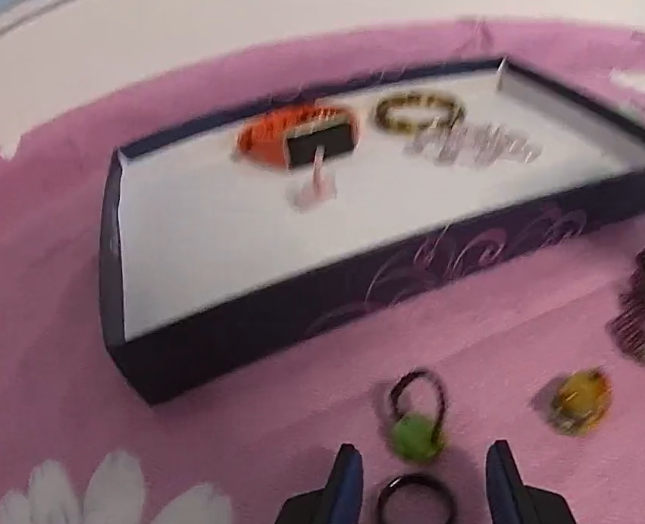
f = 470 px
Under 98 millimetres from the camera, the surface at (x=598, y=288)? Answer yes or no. no
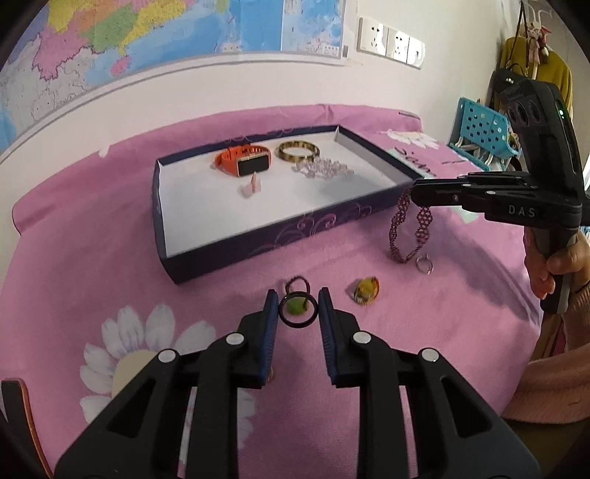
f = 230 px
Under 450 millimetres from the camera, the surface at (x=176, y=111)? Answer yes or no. yes
